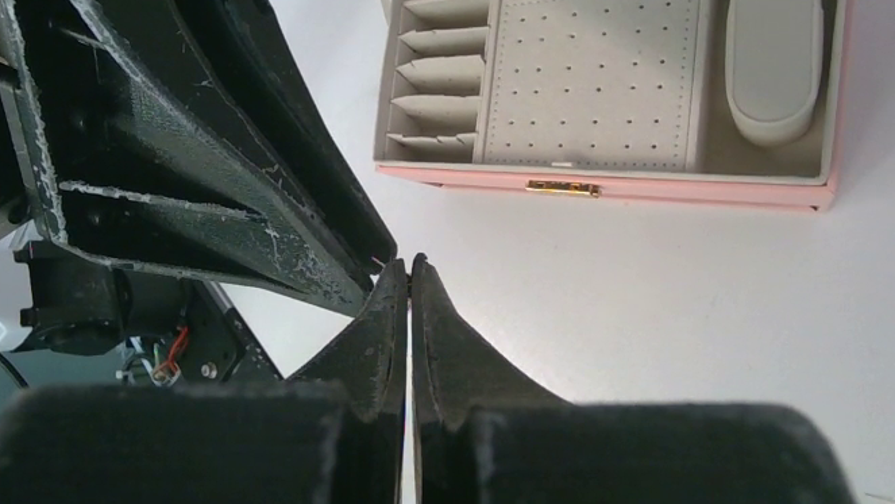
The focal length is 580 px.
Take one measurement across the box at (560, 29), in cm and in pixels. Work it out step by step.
Real size ≈ 22.8 cm
Edges: (390, 19), (847, 47)
Size in the image = √((847 − 390)² + (47 − 19)²) = 458 px
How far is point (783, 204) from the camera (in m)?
0.292
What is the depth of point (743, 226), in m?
0.309
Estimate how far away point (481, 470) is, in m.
0.033
